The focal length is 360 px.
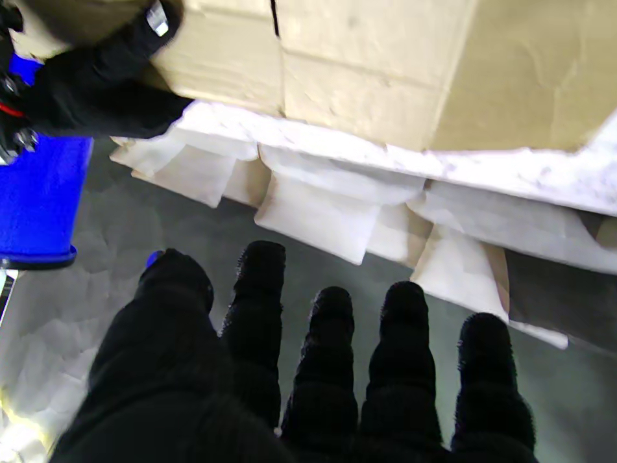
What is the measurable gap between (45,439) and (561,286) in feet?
4.664

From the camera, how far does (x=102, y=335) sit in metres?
1.015

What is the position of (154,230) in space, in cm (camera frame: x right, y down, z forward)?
(-43.8, -0.1, 101.2)

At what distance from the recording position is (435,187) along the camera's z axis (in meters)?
0.773

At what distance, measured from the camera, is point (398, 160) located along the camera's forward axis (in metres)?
0.513

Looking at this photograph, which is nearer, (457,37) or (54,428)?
(457,37)

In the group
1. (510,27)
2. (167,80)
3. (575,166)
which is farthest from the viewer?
(575,166)

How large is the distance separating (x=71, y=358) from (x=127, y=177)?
0.567 metres

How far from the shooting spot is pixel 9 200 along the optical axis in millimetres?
419

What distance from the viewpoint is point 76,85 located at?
9.81 inches

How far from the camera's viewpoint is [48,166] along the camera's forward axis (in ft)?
1.484

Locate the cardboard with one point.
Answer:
(424, 62)

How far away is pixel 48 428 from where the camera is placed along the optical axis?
1.034 m

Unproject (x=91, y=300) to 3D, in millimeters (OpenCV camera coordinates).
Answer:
(-646, 207, 1051)

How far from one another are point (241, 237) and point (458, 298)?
0.535m

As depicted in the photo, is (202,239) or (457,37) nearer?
(457,37)

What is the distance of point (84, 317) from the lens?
3.452ft

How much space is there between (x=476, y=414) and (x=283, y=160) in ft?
2.799
